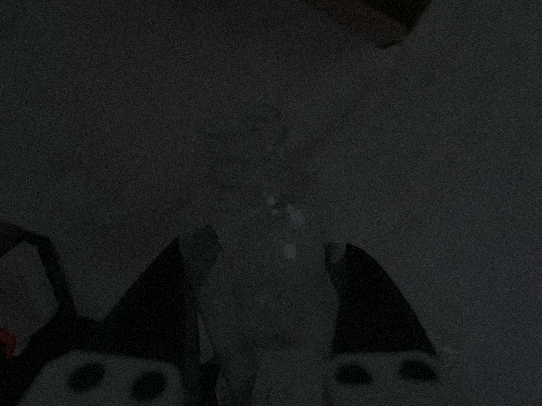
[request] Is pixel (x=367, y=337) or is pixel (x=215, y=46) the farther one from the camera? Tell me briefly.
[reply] Between pixel (x=367, y=337) and pixel (x=215, y=46), the more distant from the lens is pixel (x=215, y=46).
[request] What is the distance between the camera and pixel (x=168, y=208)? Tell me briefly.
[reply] Pixel (x=168, y=208) has a depth from the camera of 23.1cm.
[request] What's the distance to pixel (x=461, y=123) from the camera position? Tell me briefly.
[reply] In this image, the depth of pixel (x=461, y=123) is roughly 20.7cm.
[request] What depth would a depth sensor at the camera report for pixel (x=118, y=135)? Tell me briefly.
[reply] Along the camera's viewing axis, pixel (x=118, y=135) is 21.8cm out.
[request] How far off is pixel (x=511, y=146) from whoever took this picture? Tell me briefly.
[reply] From the lens, pixel (x=511, y=146) is about 21.0cm away.
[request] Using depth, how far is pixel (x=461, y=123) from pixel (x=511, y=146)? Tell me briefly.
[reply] Between pixel (x=461, y=123) and pixel (x=511, y=146), the distance is 3.2cm.
